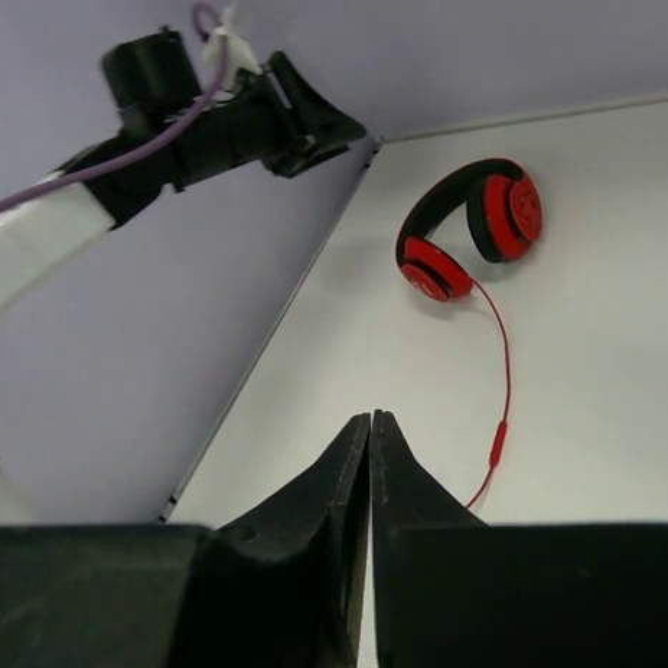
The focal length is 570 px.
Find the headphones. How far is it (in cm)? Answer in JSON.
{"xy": [499, 195], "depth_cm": 53.5}
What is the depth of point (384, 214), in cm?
81.6
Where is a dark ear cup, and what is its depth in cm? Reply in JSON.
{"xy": [478, 227], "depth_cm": 54.5}
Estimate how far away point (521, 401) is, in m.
0.516
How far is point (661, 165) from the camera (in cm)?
55.0
